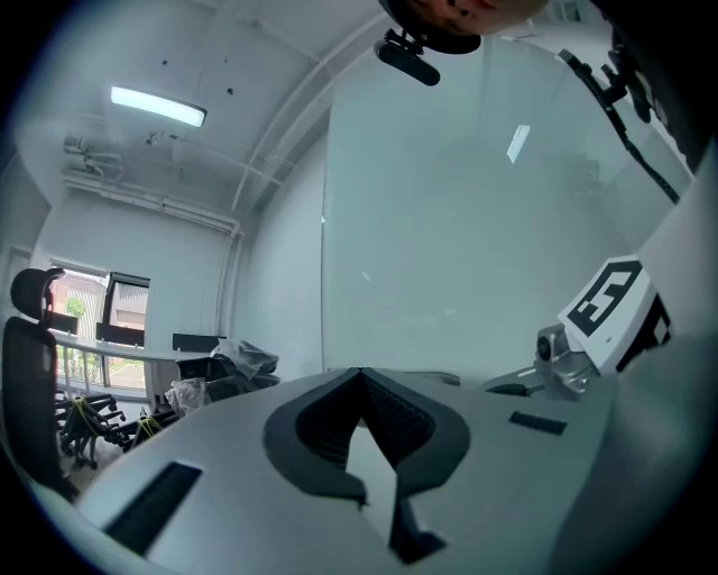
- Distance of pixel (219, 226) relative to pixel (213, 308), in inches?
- ~54.5 inches
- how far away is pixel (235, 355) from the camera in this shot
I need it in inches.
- Estimated at 34.8 inches.
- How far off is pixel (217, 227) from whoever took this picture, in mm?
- That's 2333 millimeters.
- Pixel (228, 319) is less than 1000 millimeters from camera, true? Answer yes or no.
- No
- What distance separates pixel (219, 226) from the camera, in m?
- 2.309 meters from the camera.
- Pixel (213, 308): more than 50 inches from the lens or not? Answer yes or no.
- Yes
